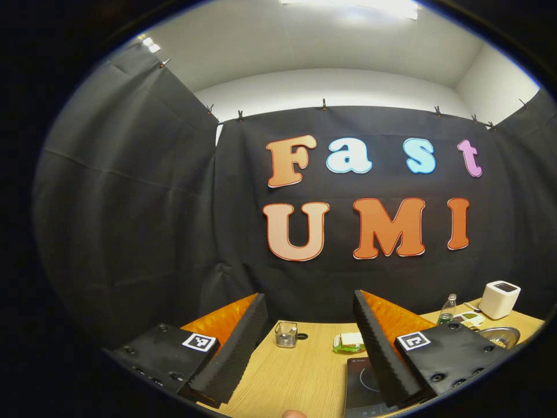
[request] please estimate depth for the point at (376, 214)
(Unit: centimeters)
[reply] 74.7
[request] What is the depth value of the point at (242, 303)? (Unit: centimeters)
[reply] 12.5
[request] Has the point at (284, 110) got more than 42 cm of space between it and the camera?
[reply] yes
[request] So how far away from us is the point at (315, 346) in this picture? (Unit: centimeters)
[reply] 51.5
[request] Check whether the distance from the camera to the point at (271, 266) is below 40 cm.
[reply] no
